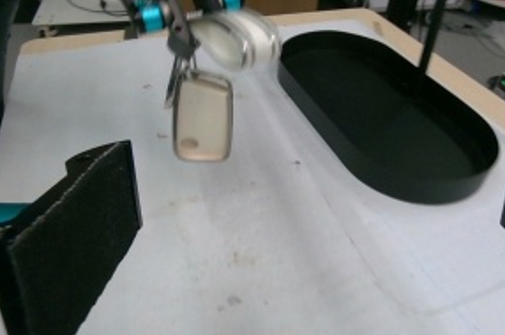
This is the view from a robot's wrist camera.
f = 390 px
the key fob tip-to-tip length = 0.056 m
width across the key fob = 0.036 m
